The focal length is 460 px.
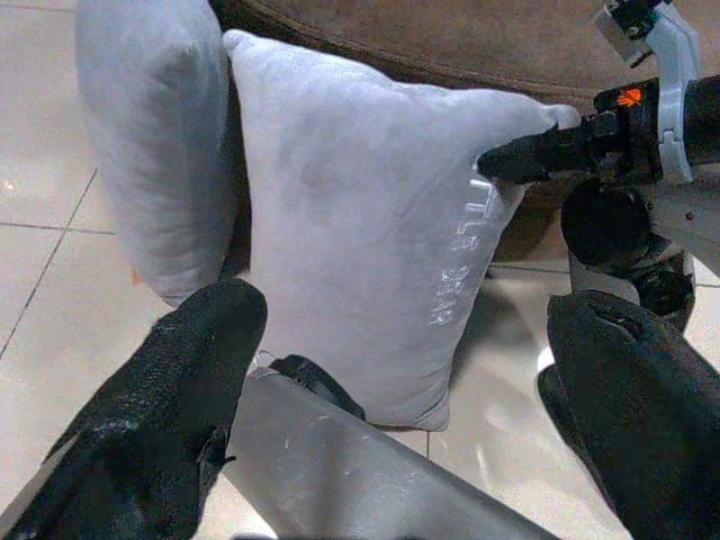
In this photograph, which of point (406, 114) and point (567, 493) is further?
point (567, 493)

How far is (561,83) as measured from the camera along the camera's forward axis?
0.371 metres

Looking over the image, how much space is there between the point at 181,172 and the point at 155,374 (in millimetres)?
422

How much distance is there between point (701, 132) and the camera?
23.1cm

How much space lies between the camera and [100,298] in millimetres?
658

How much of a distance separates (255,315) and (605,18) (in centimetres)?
27.1

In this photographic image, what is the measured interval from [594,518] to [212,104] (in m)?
0.657

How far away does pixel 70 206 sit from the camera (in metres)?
0.733

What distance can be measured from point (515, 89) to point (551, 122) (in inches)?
3.02

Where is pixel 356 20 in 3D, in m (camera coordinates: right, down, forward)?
(-0.011, -0.210, 0.376)

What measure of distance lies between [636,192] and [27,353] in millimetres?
755

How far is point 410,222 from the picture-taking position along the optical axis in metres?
0.363

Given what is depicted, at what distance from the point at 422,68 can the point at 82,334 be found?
0.576 metres

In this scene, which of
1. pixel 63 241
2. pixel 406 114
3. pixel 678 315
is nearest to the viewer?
pixel 406 114

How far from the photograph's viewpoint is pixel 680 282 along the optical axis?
0.413 metres

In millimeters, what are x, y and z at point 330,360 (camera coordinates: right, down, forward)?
(-40, 91, 478)

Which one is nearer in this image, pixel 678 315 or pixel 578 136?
pixel 578 136

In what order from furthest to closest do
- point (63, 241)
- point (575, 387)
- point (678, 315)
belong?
point (63, 241)
point (678, 315)
point (575, 387)

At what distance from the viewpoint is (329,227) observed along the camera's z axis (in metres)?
0.384

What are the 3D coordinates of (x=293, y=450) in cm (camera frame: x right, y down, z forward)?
(-3.3, 7.9, 20.2)

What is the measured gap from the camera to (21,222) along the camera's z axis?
0.718 meters

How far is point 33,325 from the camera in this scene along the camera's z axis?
64.2cm

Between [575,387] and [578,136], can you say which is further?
[578,136]
